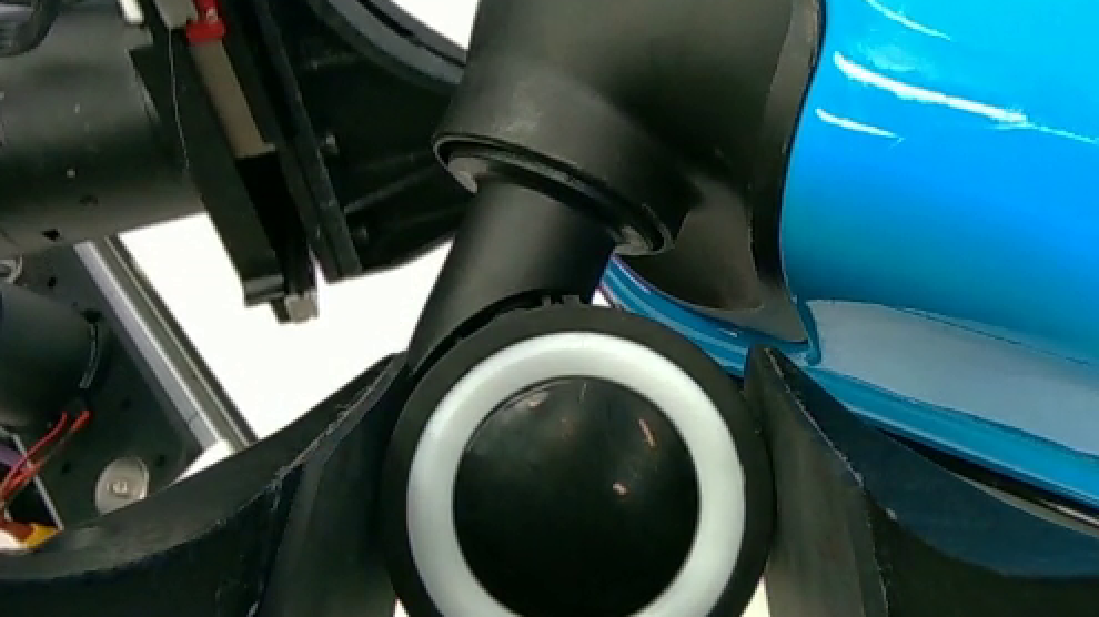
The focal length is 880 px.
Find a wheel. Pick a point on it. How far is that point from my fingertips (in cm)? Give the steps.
Where the fingertips would meet: pixel (586, 370), depth: about 14.9 cm
Wheel: pixel (569, 496), depth: about 11.4 cm
Ahead = object depth - fingertip depth = 11.4 - 14.9 = -3.5 cm
Right of the fingertips: about -0.1 cm
Down from the fingertips: about 1.2 cm
Total distance = sqrt(ahead^2 + right^2 + down^2) = sqrt((-3.5)^2 + (-0.1)^2 + 1.2^2) = 3.7 cm
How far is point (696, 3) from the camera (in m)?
0.13
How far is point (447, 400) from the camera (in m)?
0.12
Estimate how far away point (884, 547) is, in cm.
7.4
